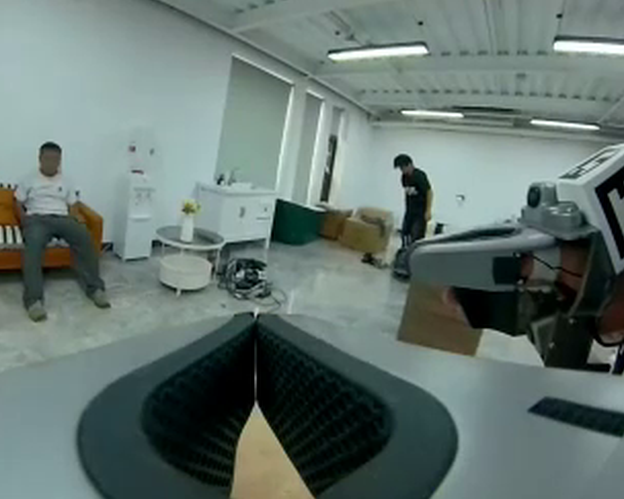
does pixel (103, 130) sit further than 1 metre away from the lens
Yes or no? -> yes
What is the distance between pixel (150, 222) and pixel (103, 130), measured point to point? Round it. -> The estimated distance from pixel (103, 130) to pixel (150, 222) is 1.1 metres.
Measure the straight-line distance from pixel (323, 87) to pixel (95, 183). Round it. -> The distance from pixel (323, 87) to pixel (95, 183) is 4.1 metres.
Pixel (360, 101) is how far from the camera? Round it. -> Measured from the camera, pixel (360, 101) is 5.4 metres away.
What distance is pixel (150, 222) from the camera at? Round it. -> Looking through the camera, pixel (150, 222) is about 2.9 metres away.
